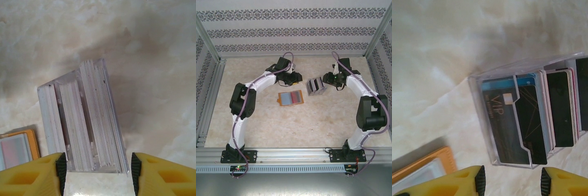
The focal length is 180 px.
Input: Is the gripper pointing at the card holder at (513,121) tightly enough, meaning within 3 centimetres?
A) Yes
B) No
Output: A
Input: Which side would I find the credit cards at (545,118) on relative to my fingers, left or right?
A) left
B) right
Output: B
